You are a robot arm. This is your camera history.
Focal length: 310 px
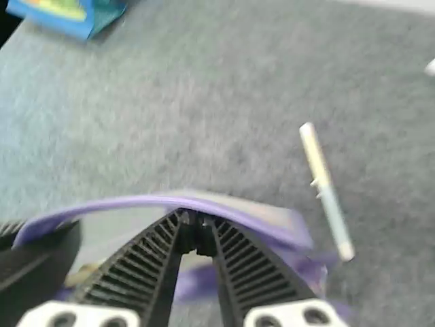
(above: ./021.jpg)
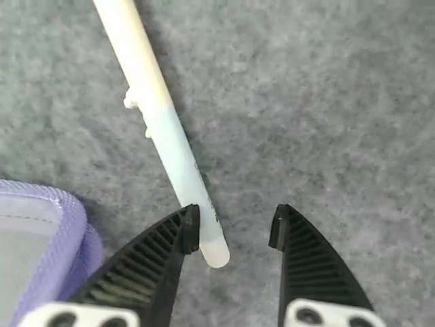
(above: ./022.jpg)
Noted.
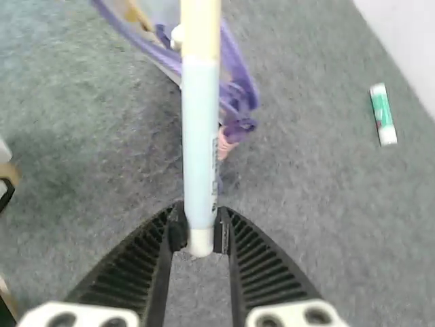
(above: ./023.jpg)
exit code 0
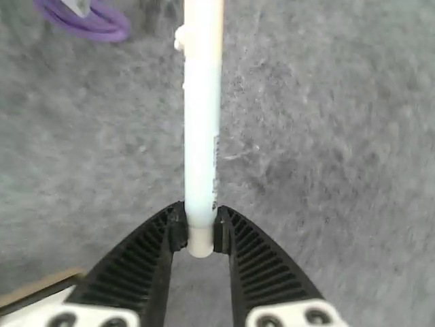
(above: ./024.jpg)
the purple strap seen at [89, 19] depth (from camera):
19.7 cm
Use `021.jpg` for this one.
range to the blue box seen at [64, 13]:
47.9 cm
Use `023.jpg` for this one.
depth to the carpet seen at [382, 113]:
41.7 cm
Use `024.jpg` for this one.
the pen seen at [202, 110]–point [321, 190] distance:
16.7 cm
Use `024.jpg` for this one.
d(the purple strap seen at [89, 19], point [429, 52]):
25.4 cm
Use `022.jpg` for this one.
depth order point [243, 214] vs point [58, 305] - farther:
Point [243, 214]
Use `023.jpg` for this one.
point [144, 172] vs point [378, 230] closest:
Point [144, 172]
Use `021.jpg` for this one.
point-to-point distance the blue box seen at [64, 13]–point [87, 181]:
27.0 cm
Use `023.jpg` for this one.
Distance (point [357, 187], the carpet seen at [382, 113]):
11.1 cm
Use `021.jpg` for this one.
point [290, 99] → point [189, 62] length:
16.0 cm
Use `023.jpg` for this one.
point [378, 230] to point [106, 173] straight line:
32.5 cm
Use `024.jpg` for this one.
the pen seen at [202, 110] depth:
10.6 cm
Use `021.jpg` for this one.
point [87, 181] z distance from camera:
41.1 cm
